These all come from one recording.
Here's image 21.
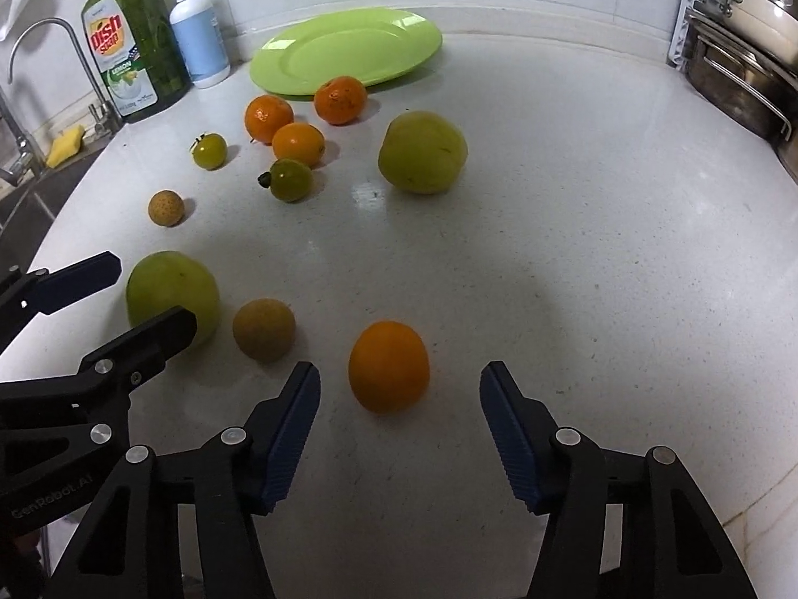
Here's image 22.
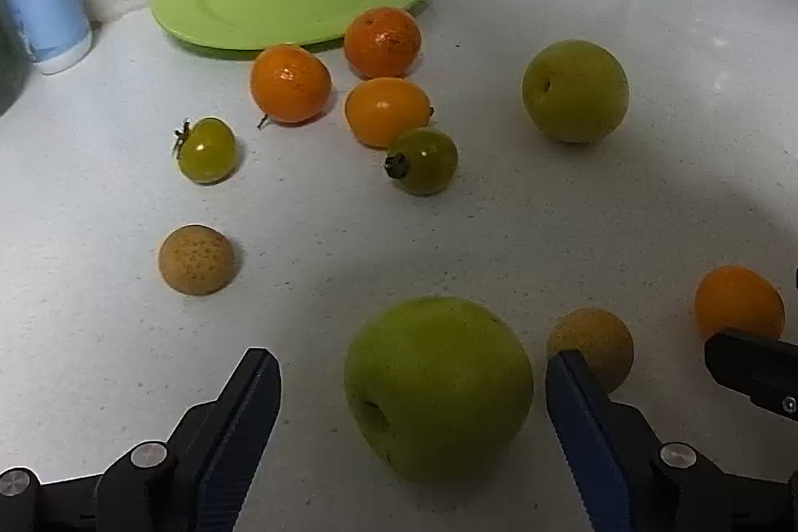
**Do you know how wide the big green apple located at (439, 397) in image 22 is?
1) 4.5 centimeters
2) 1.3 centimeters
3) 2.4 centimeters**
1

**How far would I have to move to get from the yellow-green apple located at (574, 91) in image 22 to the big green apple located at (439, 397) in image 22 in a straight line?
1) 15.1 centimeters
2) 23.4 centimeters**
1

